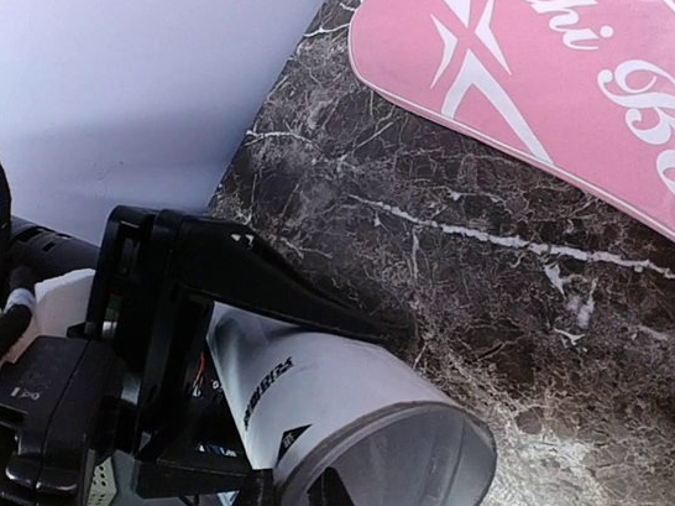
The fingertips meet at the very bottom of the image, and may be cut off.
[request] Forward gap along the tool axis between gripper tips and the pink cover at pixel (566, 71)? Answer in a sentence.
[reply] Counting only the direction the gripper points, the pink cover at pixel (566, 71) is ahead of the jaw tips by 0.197 m.
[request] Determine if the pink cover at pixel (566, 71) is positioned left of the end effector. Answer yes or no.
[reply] No
